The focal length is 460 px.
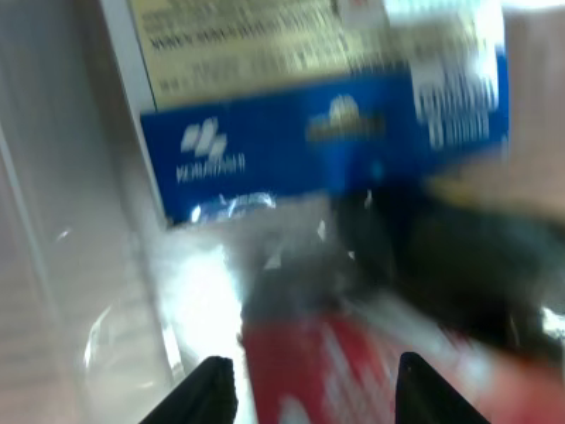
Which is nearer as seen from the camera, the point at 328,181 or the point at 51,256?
the point at 328,181

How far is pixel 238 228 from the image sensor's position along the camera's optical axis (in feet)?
0.51

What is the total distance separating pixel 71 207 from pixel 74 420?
0.252 ft

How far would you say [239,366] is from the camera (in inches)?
6.58

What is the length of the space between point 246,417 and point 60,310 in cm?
7.7

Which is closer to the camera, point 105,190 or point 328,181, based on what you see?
point 328,181

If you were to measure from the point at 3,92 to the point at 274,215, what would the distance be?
8.7 cm

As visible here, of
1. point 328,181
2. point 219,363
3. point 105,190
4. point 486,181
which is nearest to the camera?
point 219,363

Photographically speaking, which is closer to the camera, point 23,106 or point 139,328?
point 23,106

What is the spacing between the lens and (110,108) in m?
0.14

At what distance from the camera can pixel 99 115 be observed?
0.14 metres

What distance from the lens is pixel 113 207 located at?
5.71 inches

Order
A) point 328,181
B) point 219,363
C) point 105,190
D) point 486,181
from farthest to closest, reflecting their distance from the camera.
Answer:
1. point 486,181
2. point 105,190
3. point 328,181
4. point 219,363

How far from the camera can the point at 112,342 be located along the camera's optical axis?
0.16 metres

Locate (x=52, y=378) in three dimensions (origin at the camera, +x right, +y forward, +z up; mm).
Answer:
(-77, 156, -56)

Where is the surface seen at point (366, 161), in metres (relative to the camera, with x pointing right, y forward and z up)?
(0.023, 0.124, 0.014)

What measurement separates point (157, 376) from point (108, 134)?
85 millimetres

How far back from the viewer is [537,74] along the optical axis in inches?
6.30

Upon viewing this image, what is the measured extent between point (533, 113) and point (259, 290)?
0.389 ft

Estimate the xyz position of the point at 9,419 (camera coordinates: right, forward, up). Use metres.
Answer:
(-0.092, 0.157, -0.070)

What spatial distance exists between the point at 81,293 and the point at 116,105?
6.1 centimetres

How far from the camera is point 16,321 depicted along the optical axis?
0.15 meters

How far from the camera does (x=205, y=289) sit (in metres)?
0.16
